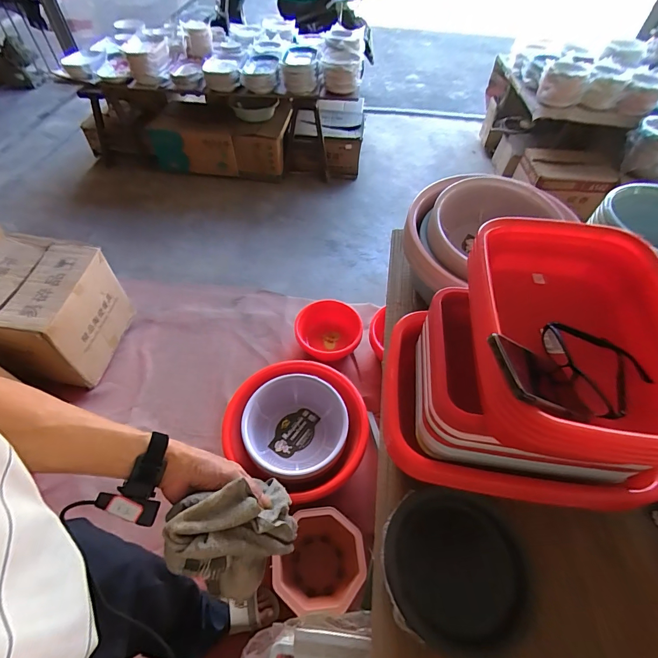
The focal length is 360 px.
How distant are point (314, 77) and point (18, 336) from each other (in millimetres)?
1941

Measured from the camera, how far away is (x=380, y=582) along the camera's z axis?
22.67 inches

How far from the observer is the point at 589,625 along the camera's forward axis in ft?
1.747

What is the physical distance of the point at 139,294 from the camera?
1749 mm

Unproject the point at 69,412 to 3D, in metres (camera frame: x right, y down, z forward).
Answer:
(-0.285, 0.092, 0.394)

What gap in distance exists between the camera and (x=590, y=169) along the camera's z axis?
75.92 inches

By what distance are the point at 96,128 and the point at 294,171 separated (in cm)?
124.8

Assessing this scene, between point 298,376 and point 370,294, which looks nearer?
point 298,376

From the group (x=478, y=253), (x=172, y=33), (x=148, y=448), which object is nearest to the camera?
(x=148, y=448)

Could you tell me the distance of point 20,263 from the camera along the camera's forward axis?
4.360 feet

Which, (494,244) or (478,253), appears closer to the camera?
(478,253)

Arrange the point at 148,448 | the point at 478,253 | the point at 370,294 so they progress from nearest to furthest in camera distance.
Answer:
the point at 148,448 → the point at 478,253 → the point at 370,294

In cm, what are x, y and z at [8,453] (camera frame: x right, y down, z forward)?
(-26.6, 10.3, 29.7)

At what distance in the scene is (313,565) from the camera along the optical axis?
110.6cm

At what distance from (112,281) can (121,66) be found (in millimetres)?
1291

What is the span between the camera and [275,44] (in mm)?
2103

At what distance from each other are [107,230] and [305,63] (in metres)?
1.460

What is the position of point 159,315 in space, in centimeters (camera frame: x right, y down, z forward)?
(-80.6, -6.3, 170.5)

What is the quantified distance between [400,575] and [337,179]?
8.193ft

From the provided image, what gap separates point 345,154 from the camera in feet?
7.835

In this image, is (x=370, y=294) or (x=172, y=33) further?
(x=172, y=33)

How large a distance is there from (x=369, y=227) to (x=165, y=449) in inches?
77.99

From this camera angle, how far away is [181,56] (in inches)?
81.43
